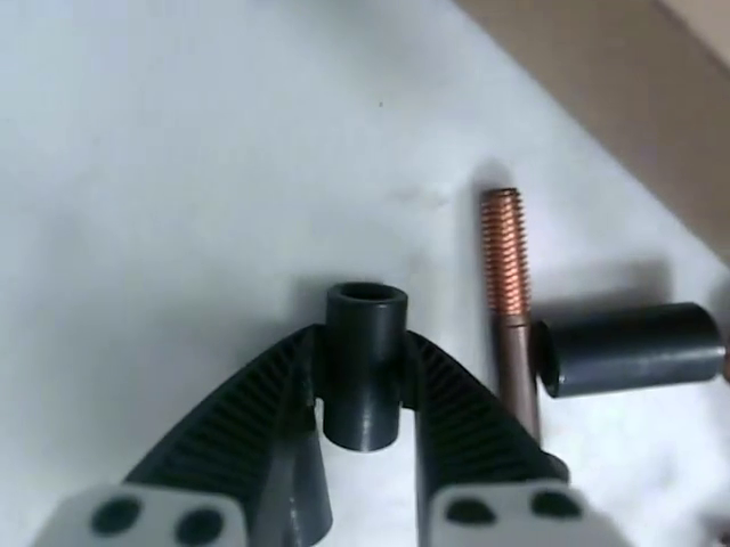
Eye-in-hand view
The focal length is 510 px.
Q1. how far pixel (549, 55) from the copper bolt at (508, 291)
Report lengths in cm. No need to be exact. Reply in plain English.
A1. Going straight from pixel (549, 55) to the copper bolt at (508, 291) covers 5 cm.

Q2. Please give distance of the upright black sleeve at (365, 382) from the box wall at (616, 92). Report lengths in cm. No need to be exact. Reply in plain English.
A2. The real-world distance between the upright black sleeve at (365, 382) and the box wall at (616, 92) is approximately 8 cm.

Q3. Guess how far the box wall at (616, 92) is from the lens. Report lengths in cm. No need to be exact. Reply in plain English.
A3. The box wall at (616, 92) appears at a camera distance of 10 cm.

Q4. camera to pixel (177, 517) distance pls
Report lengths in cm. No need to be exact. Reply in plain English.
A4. In camera coordinates, pixel (177, 517) has a depth of 7 cm.

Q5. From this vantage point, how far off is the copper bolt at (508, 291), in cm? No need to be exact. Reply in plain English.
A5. The copper bolt at (508, 291) lies at roughly 11 cm from the camera.

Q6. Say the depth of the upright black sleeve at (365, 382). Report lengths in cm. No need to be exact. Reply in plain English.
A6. The upright black sleeve at (365, 382) has a depth from the camera of 11 cm.

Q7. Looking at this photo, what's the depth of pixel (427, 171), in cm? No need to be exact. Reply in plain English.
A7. By my estimate, pixel (427, 171) is 11 cm from the camera.

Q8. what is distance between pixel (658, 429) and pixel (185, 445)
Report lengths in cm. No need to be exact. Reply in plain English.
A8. Pixel (658, 429) and pixel (185, 445) sit about 11 cm from each other.

